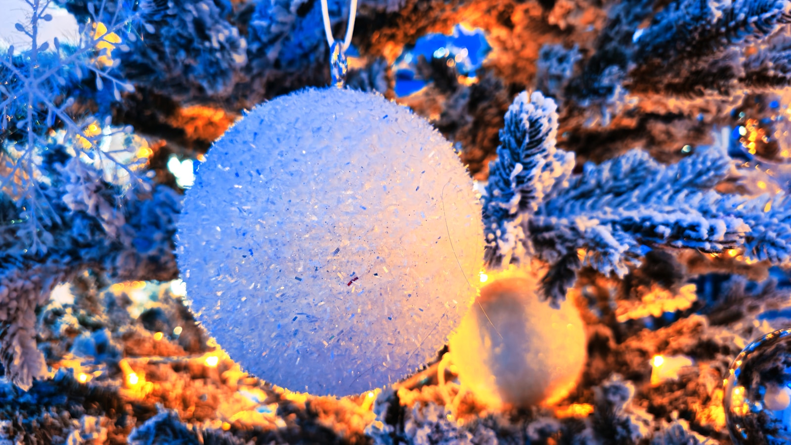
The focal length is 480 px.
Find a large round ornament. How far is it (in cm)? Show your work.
Location: (331, 242)
Endpoints: (291, 387), (370, 95)
Size in pixels = sqrt((370 - 291)**2 + (387 - 95)**2) = 302 px
Real size ~ 9.8 cm
Distance = focal length * real size / size in pixels = 480 * 9.8 / 302 = 15.6 cm
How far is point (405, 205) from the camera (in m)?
0.152
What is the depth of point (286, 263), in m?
0.148
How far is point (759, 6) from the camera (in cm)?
19.2
